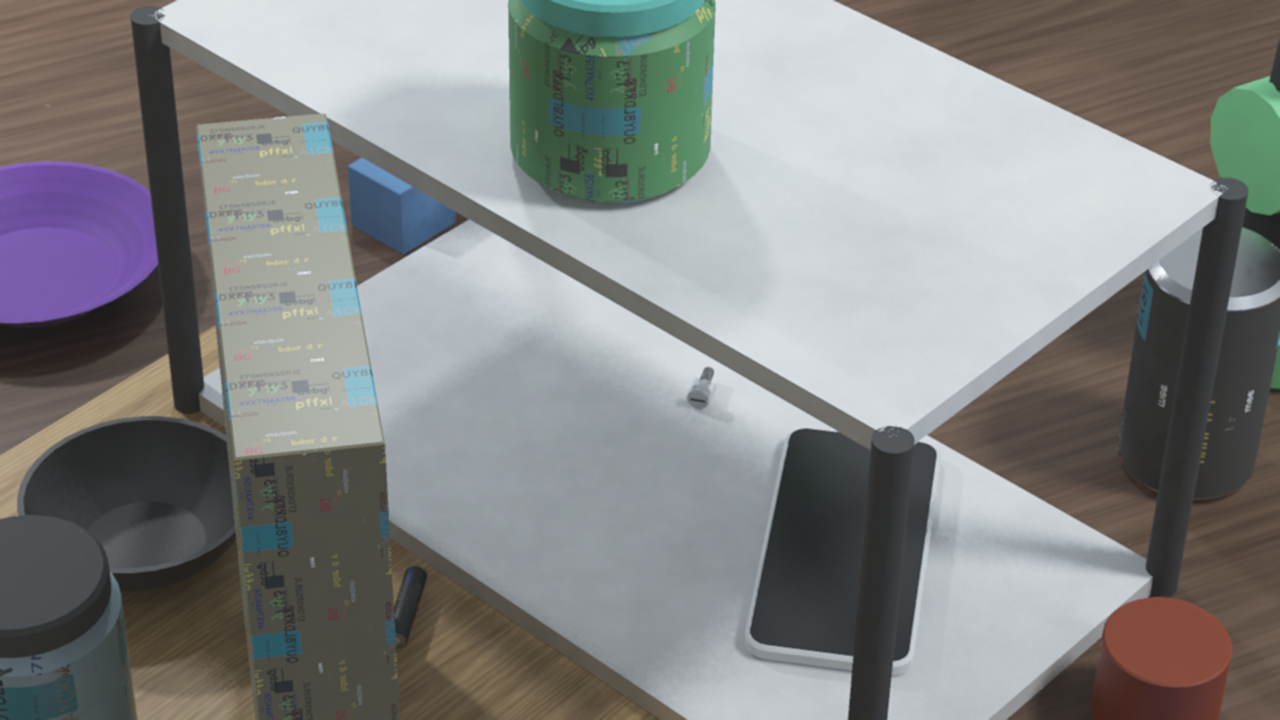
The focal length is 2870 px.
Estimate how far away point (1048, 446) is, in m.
1.400
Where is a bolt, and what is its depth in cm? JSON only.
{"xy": [701, 390], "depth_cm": 139.4}
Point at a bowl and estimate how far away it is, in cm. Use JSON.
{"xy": [140, 495], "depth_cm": 135.2}
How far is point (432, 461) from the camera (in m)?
1.366
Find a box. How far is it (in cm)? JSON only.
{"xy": [299, 424], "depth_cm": 98.8}
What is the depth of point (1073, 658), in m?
1.281
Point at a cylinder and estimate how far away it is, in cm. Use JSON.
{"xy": [1161, 663], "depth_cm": 121.7}
